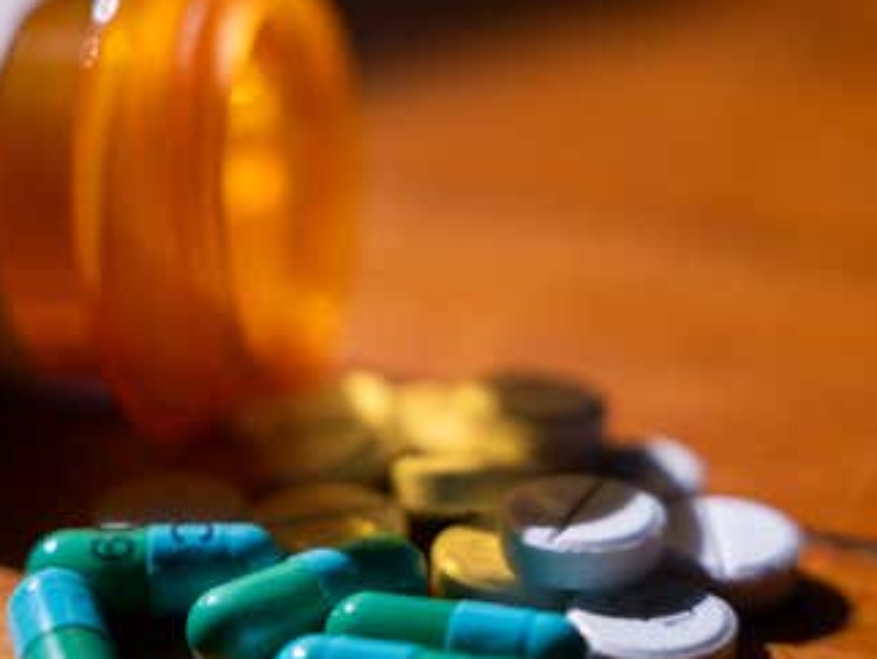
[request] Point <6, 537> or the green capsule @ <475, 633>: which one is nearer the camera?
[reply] the green capsule @ <475, 633>
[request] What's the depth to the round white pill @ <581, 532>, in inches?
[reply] 7 inches
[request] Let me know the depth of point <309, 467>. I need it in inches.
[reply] 8 inches
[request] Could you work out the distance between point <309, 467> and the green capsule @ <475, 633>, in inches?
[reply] 1 inch
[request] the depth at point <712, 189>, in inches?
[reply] 10 inches
